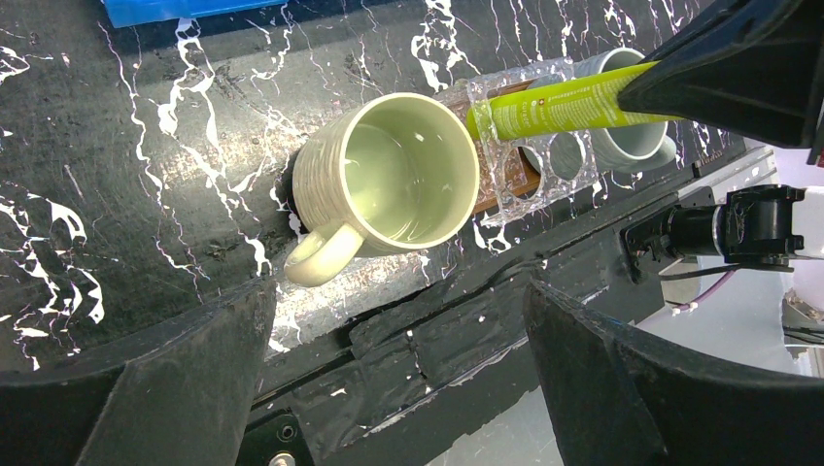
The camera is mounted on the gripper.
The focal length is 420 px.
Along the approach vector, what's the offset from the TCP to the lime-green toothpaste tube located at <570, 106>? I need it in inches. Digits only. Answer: 5.0
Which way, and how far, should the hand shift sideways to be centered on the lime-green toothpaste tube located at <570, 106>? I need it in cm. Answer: right by 9.6
